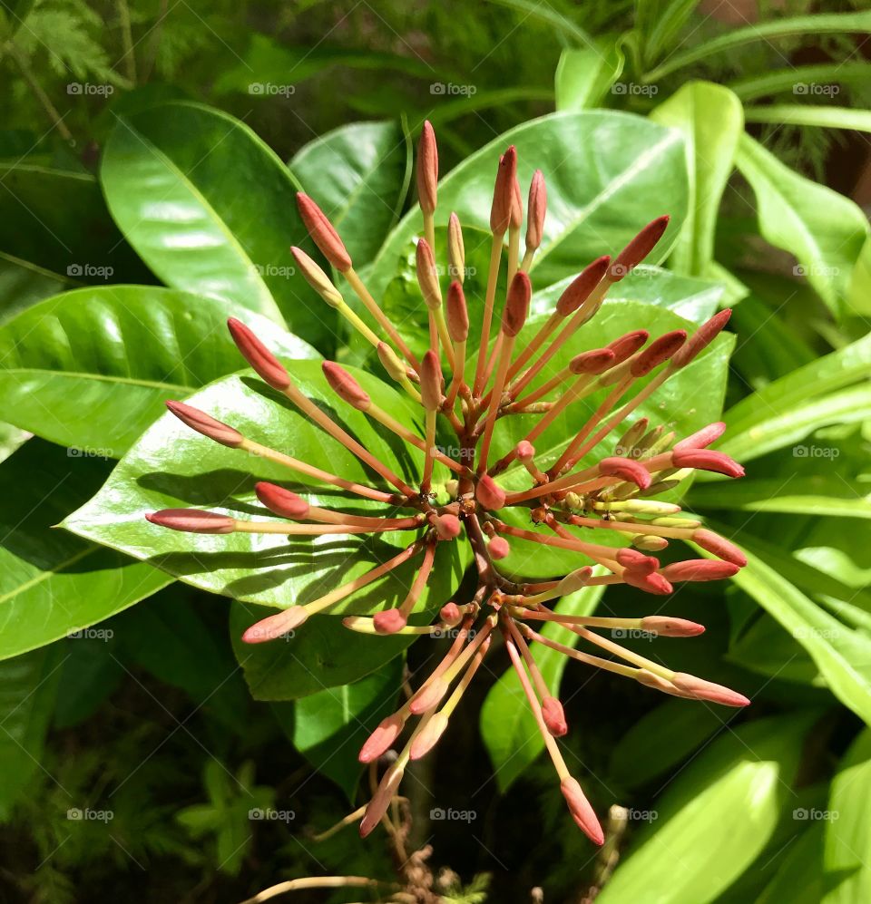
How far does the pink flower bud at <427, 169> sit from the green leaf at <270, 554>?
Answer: approx. 2.3 in
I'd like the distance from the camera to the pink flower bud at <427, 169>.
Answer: approx. 6.3 in
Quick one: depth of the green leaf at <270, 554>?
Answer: approx. 6.0 in
